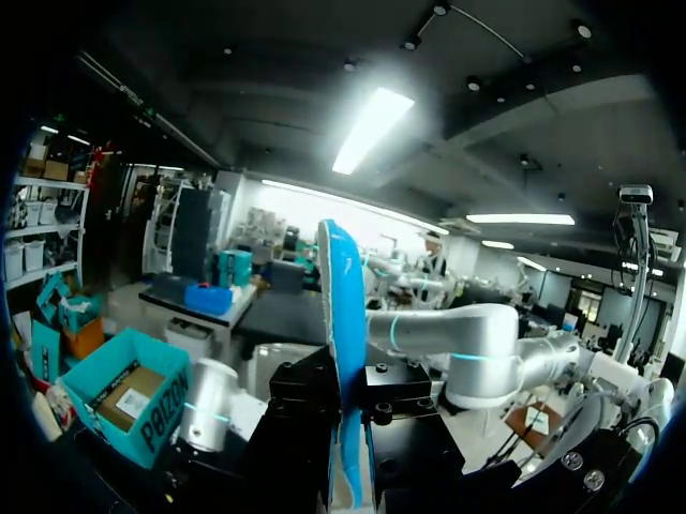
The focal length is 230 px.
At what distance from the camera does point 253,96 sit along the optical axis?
2416mm

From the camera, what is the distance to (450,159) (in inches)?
113.33

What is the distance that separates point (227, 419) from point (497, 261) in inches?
255.79

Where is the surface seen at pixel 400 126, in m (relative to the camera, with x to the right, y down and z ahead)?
(0.636, -1.697, 2.411)

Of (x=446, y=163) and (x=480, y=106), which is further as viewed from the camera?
(x=446, y=163)

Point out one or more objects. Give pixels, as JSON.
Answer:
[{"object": "shoebox", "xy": [117, 401]}, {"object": "insole", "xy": [343, 321]}]

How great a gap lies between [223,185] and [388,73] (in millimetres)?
4525

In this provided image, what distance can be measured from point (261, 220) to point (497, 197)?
4.933 metres

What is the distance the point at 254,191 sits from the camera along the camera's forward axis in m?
4.779

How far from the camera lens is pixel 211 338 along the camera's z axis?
1487mm

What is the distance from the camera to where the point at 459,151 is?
2394 millimetres

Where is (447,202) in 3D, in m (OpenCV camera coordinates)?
(2.278, -1.393, 4.788)

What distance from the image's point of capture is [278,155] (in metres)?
4.568

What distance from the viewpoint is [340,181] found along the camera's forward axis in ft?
15.746

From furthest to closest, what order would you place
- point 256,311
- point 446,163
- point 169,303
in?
point 446,163 > point 256,311 > point 169,303

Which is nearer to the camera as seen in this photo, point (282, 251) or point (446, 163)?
point (446, 163)

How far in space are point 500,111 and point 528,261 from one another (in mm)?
5165

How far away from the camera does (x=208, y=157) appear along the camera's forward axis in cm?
380.4
